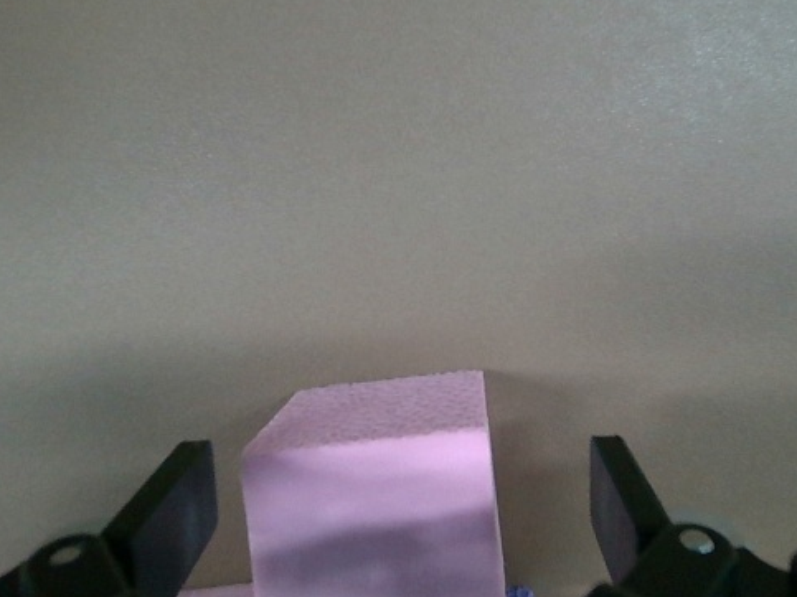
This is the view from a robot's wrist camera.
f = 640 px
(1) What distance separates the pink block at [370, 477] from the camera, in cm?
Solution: Approximately 14.6 centimetres.
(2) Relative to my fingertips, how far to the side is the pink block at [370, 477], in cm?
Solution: 0.7 centimetres left.
